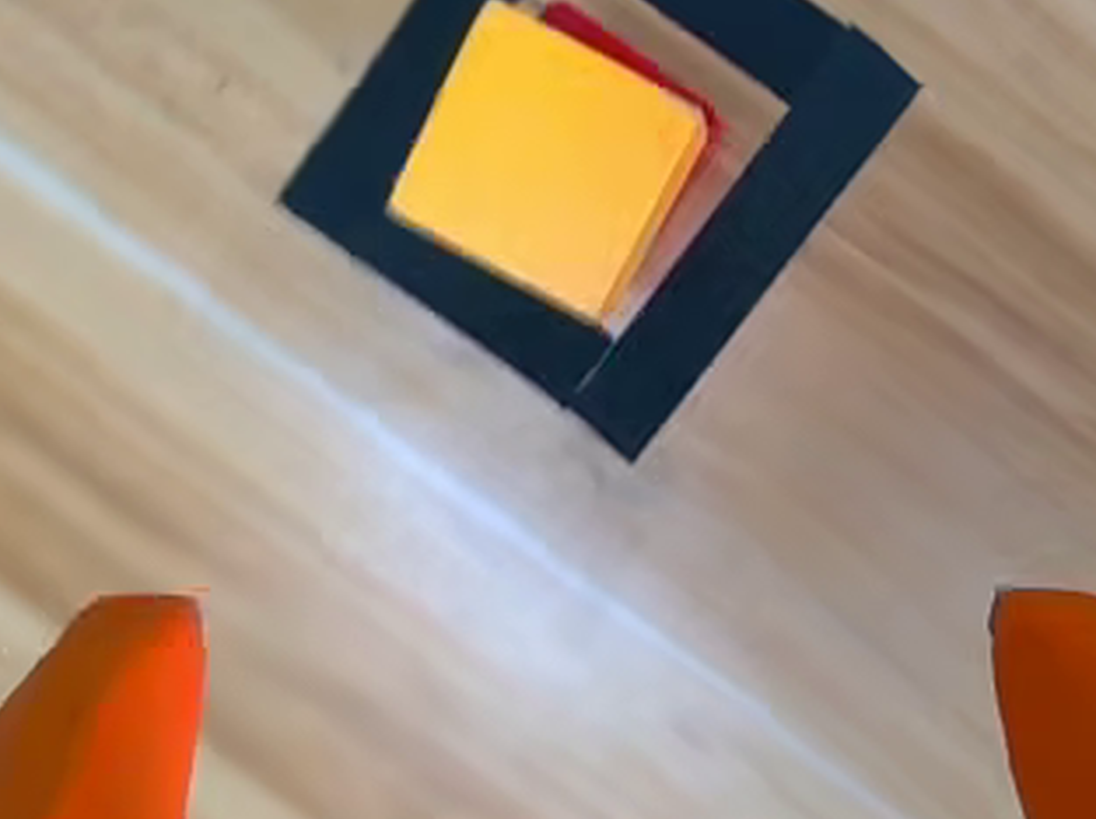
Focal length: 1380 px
**The yellow cube width? Tell me briefly.**
roughly 4.3 centimetres

